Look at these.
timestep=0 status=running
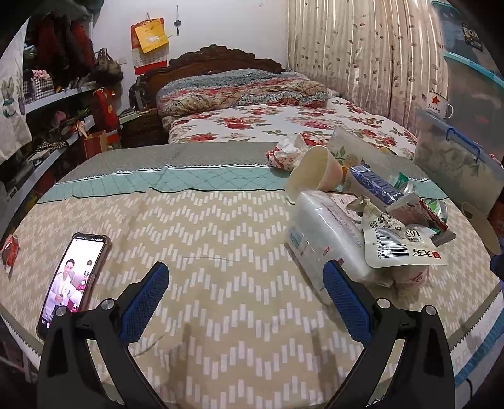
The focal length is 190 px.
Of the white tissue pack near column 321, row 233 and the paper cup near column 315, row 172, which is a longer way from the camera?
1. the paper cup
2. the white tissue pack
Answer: 1.
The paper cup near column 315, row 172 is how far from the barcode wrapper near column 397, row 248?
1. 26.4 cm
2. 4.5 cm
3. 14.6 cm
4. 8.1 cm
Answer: 3.
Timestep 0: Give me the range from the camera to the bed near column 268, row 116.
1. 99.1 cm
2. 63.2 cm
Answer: 1.
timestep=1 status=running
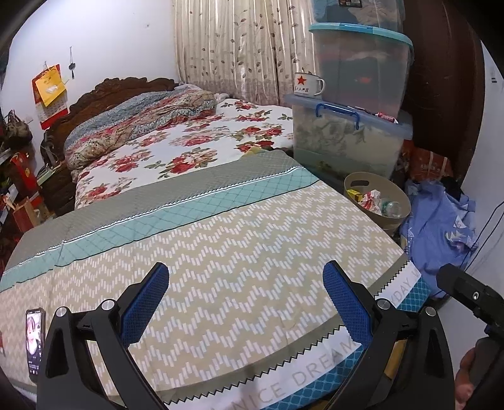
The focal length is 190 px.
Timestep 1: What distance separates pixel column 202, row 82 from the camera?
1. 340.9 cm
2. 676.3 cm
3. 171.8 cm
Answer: 3.
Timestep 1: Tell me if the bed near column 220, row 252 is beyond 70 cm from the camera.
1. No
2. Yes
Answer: 1.
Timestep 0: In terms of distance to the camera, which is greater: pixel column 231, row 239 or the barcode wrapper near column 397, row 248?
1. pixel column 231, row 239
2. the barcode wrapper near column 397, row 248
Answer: 1.
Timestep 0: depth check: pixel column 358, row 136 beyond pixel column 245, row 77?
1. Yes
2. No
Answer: 2.
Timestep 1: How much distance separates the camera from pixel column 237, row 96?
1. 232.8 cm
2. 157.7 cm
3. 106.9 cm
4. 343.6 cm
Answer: 2.
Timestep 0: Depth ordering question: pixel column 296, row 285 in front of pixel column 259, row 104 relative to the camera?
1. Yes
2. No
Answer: 1.
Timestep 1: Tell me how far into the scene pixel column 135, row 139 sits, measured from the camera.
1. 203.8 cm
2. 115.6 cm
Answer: 2.
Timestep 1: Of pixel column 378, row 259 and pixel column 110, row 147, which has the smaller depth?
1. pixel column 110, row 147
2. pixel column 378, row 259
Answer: 2.
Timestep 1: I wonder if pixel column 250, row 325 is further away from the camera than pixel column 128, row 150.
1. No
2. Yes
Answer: 1.
